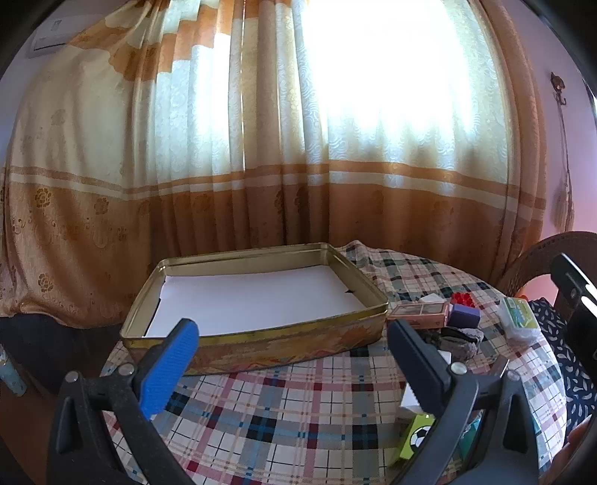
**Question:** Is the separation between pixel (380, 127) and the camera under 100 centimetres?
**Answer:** yes

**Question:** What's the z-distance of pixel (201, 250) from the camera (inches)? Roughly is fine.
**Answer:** 39 inches

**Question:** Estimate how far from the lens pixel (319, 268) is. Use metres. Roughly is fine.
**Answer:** 0.39 metres

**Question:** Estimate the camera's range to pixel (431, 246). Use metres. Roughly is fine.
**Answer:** 0.52 metres

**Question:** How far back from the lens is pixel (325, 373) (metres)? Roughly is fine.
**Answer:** 0.20 metres

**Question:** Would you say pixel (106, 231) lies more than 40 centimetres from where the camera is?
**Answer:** yes

